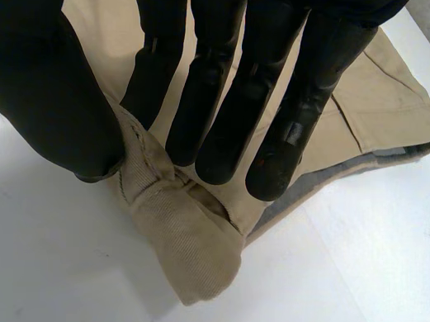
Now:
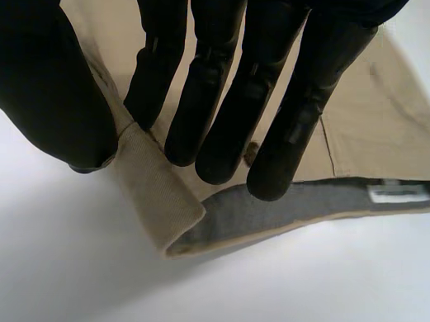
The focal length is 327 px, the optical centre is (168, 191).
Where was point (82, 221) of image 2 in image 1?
out of view
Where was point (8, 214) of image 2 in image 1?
out of view
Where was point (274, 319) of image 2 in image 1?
out of view
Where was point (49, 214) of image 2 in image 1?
out of view
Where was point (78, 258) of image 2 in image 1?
out of view
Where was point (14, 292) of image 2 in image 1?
out of view
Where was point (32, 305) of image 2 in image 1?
out of view
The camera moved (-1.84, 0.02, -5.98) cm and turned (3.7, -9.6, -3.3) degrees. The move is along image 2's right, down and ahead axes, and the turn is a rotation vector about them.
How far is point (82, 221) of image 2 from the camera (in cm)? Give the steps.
Same point in image 1: out of view, so can't triangulate
Depth by eye ≈ 19.3 cm
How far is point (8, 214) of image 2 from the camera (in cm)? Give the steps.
Same point in image 1: out of view, so can't triangulate
Depth by eye ≈ 18.5 cm
